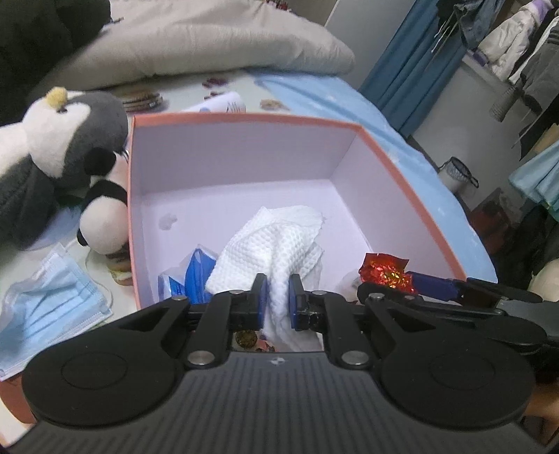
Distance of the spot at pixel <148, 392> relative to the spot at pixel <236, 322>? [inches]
That's roughly 2.0in.
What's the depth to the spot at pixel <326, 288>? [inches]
I'd say 12.3in.
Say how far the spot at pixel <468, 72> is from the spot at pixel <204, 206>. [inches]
approx 86.9in
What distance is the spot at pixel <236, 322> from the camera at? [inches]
3.7in, roughly.
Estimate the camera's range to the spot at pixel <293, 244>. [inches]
Looks like 6.2in.
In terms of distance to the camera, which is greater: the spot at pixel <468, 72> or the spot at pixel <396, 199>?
The spot at pixel <468, 72> lies farther out.
